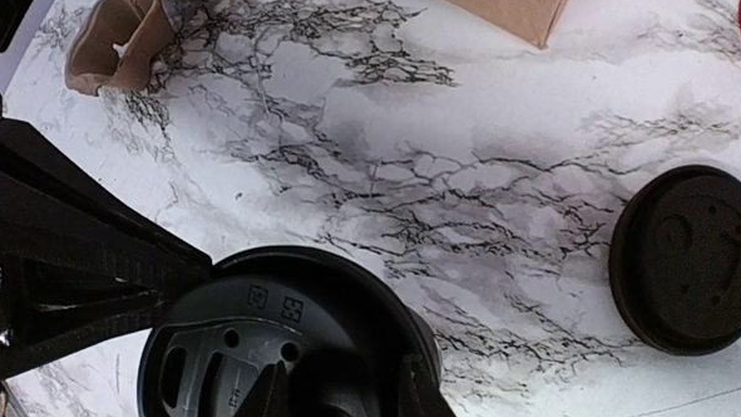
which way should the gripper go, right or left, to line up with the black lid at column 681, row 236?
A. left
B. right
B.

To drag the marble at column 327, row 107 across to the black lid at column 681, row 236, does it go up or down in the image?
A. up
B. down
B.

With respect to the camera, is the marble at column 327, row 107 moved farther or closer when it's brought to the black lid at column 681, row 236?
A. closer
B. farther
A.

Could you check if the marble at column 327, row 107 is to the left or right of the black lid at column 681, row 236 in this image?
A. left
B. right
A.

